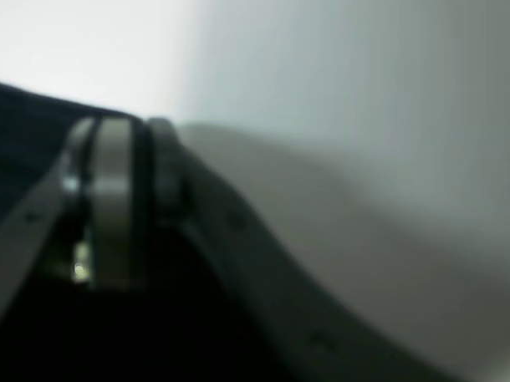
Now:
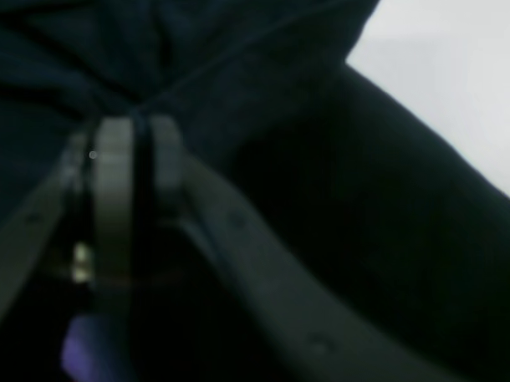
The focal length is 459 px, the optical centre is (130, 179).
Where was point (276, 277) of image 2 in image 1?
on the gripper
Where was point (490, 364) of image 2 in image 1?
out of view
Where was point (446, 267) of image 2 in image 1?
out of view
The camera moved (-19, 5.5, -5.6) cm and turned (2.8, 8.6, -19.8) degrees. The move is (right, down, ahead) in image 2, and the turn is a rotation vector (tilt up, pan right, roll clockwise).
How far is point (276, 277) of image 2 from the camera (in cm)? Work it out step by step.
In image 1: it moves with the camera, so can't triangulate
Estimated depth ≈ 6.8 cm
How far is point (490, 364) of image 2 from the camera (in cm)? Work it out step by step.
In image 1: out of view, so can't triangulate
Estimated depth ≈ 15.2 cm
